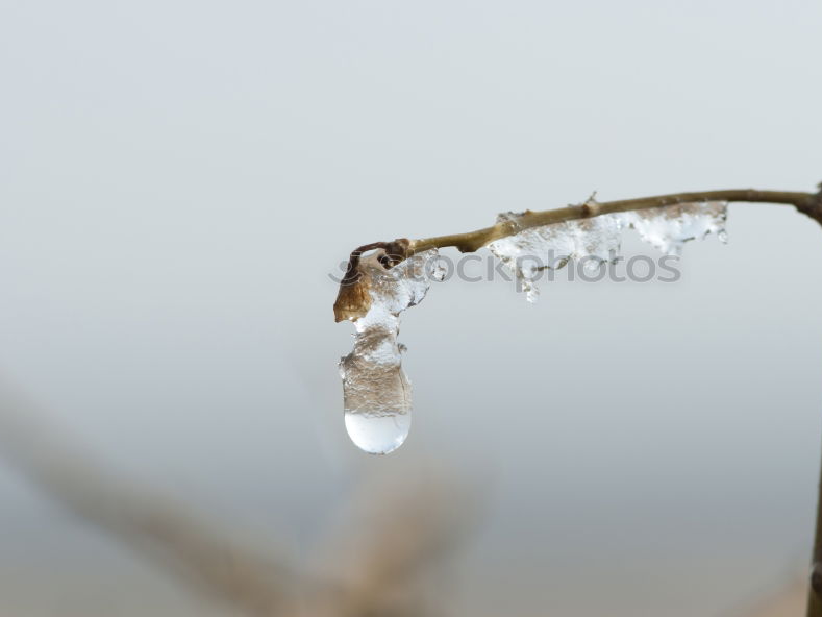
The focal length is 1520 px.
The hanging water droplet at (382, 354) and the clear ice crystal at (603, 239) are 2.0 cm apart.
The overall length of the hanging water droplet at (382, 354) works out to 1.6 cm.
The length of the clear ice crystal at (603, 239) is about 1.8 cm.
